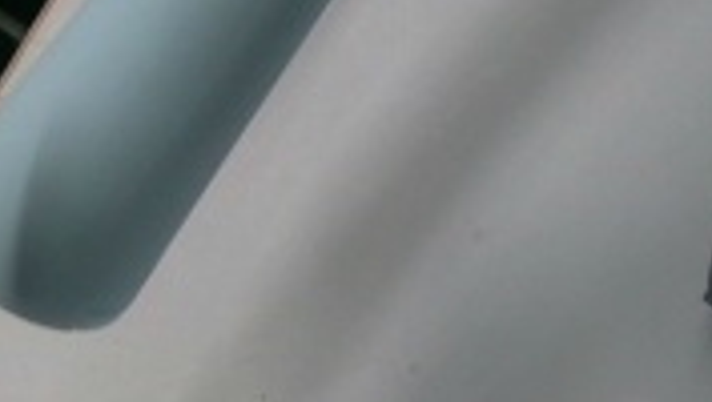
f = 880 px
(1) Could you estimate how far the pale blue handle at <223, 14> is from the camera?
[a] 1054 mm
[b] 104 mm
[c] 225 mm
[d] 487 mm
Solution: b
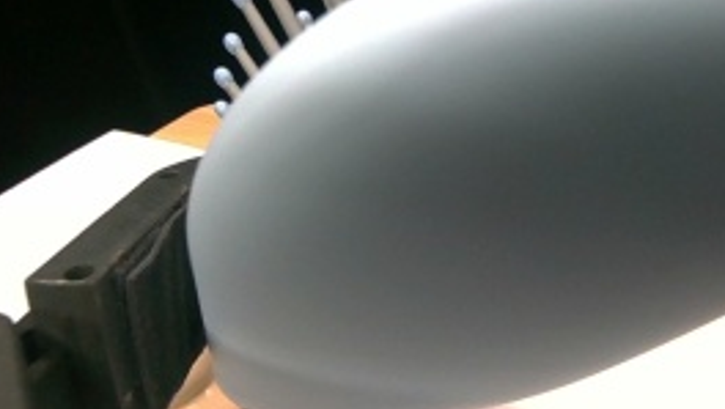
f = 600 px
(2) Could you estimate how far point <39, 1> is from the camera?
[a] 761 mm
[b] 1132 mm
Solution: b
